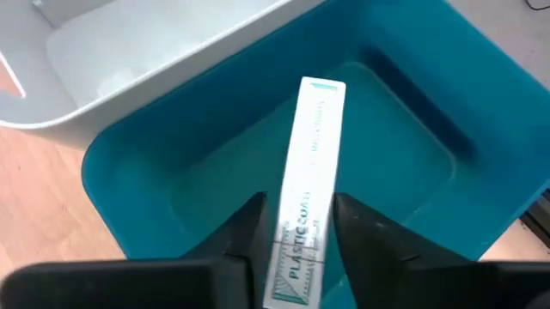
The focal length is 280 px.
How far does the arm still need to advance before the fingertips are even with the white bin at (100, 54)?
Around 10 cm forward.
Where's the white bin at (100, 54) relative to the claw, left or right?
From what I can see, left.
